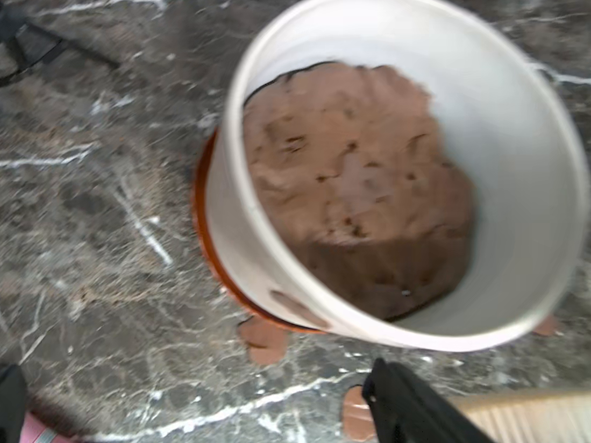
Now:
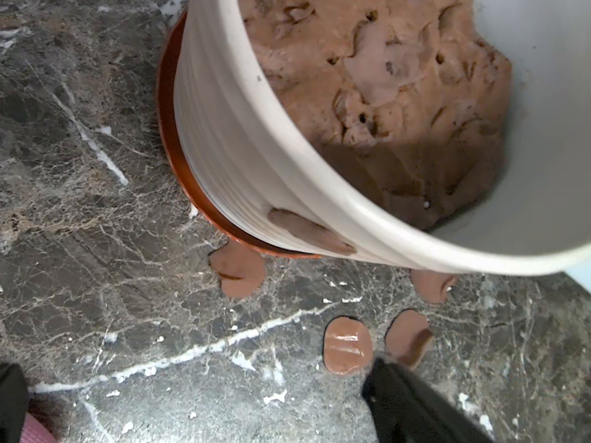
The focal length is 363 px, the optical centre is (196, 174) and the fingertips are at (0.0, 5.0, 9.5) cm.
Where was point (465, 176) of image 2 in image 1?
[437, 270]
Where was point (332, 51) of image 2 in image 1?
[322, 172]
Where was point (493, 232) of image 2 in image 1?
[454, 316]
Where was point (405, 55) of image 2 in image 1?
[380, 175]
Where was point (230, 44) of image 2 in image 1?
[237, 179]
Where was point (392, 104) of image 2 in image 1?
[370, 212]
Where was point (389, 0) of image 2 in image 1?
[367, 133]
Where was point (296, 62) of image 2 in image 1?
[294, 179]
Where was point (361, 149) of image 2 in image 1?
[345, 247]
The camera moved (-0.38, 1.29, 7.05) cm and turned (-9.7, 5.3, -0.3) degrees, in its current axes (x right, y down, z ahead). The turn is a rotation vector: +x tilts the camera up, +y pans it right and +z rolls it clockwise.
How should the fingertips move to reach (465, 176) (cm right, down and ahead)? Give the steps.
In image 1: (437, 270)
Lens distortion: small
Corrected for the turn = (437, 270) rotated by (9.7, -5.3, 0.3) degrees = (385, 204)
Parallax in x = 385 - 465 = -80 px
Pixels from centre = 385 - 196 = 189 px
Depth = (focal length · move right - pixels from centre · move ahead) / parallax = (363 · (-0.38) - 189 · 7.05) / (-80) = (-137.94 - 1332.45) / (-80) = -1470.39 / (-80) = 18.4 cm
Right of the camera = (x - centre x) · depth / focal length = (465 - 196) · 18.4 / 363 = 13.6 cm
Down from the camera = (y - centre y) · depth / focal length = (176 - 174) · 18.4 / 363 = 0.1 cm
From the fingertips = (right, down, depth) - fingertips = (13.6, 0.1, 18.4) - (0.0, 5.0, 9.5) = (13.6, -4.9, 8.9) cm
Between the fingers? no
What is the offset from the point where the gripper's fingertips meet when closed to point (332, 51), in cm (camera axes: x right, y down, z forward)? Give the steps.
In image 1: (322, 172)
Lens distortion: small, but non-square pixels can throw off triangulation
Depth ≈ 17.4 cm
Right of the camera ≈ 6.5 cm
Down from the camera ≈ -5.5 cm
From the fingertips = (right, down, depth) - fingertips = (6.5, -5.5, 17.4) - (0.0, 5.0, 9.5) = (6.5, -10.5, 7.9) cm
Between the fingers? no
